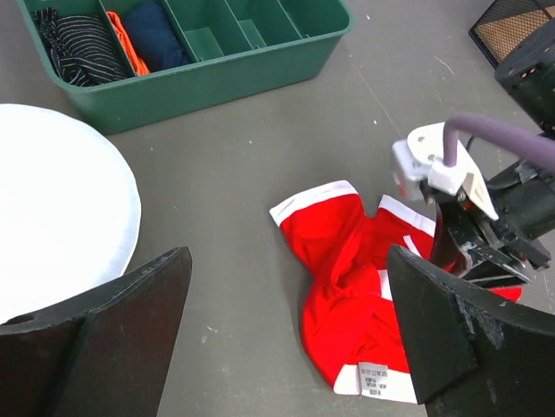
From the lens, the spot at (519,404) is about 0.065 m away.
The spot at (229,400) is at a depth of 0.300 m.
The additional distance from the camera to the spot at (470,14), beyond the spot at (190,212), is 0.232 m.
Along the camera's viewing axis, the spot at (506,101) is 0.524 m out.
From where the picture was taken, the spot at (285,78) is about 0.411 m away.
